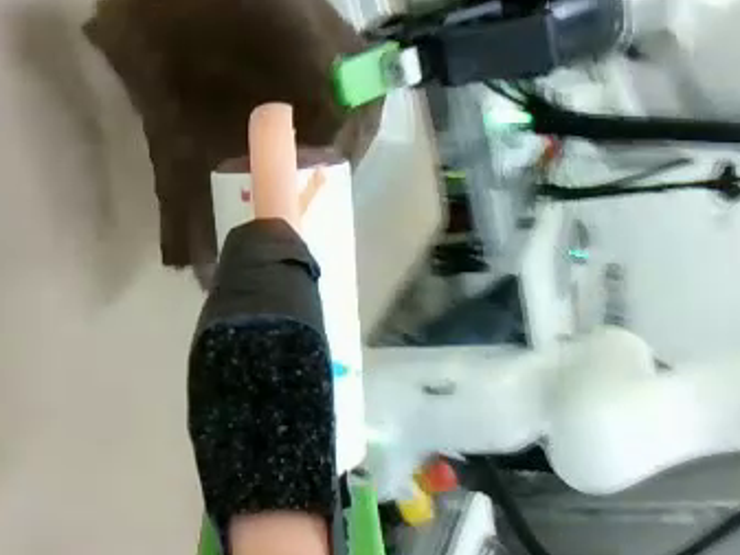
Input: Estimate depth: the roller near x=282, y=266. Give it in cm.
Output: 11.6 centimetres
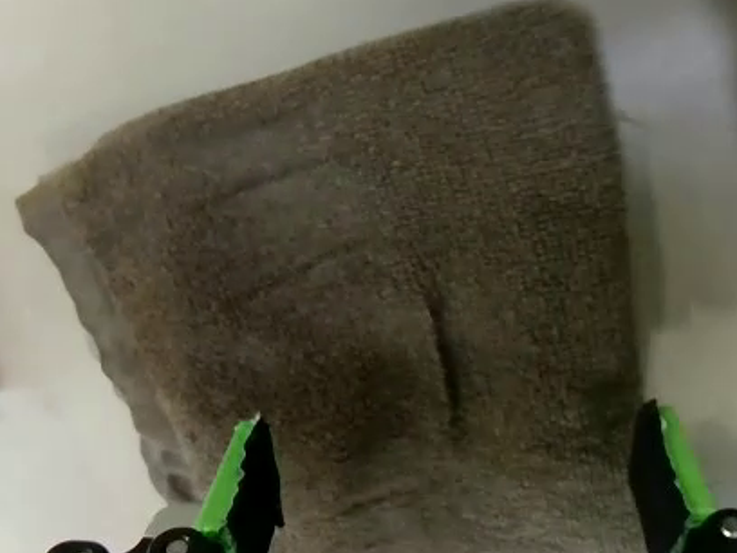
Input: Estimate depth: point x=569, y=74. Give it in cm.
Output: 12.8 centimetres
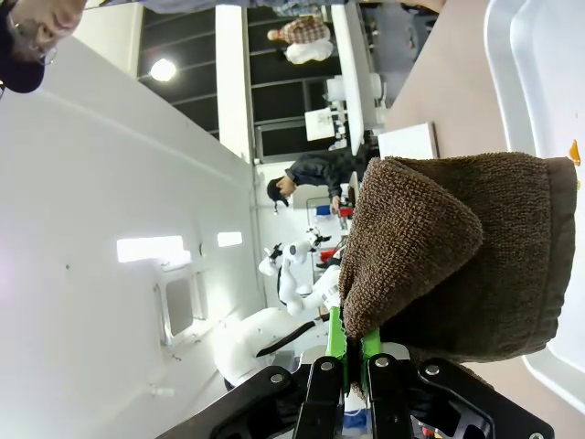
Input: Estimate depth: the brown cloth near x=449, y=256. Give it in cm.
Output: 10.7 centimetres
